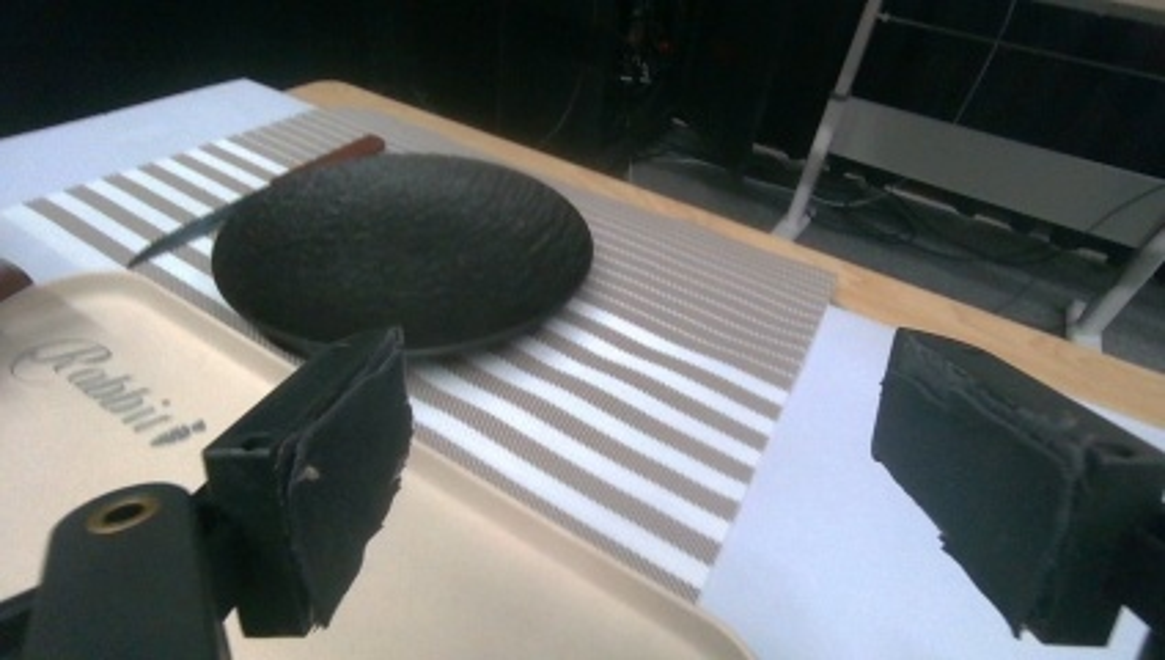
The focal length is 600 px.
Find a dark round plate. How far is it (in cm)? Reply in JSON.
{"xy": [427, 243], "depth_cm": 36.7}
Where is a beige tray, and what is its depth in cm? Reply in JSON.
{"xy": [482, 584], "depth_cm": 21.4}
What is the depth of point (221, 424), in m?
0.25
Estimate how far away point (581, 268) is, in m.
0.34
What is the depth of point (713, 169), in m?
2.02
